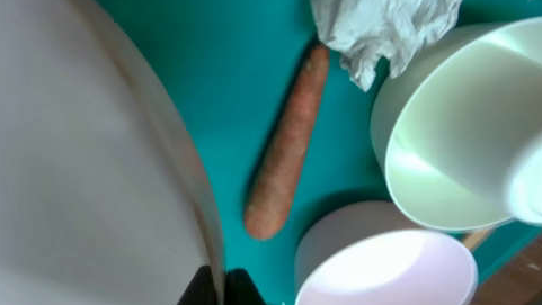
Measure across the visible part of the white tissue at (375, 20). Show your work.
True span ≈ 6.5 cm
Edges: (316, 20), (455, 20)
Span in pixels = 455 - 316 = 139 px
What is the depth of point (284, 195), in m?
0.228
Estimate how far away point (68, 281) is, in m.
0.128
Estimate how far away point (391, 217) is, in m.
0.234
